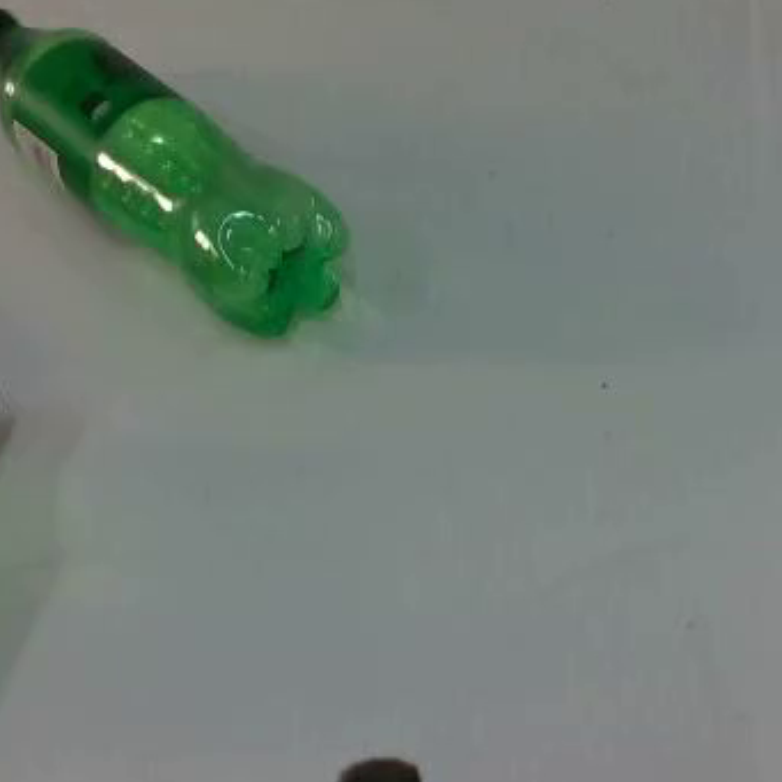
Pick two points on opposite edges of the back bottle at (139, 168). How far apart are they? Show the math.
Real size ≈ 5.8 cm
Opposite edges: (104, 219), (188, 101)
Size in the image = √((188 - 104)² + (219 - 101)²) = 145 px
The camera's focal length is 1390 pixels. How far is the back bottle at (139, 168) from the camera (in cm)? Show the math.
Depth = focal length × real size / size in the image = 1390 × 5.8 / 145 = 55.6 cm
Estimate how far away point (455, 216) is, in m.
0.60
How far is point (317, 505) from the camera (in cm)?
49.9
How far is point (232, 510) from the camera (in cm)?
49.8
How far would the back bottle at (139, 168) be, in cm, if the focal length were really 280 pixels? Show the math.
Depth = focal length × real size / size in the image = 280 × 5.8 / 145 = 11.2 cm
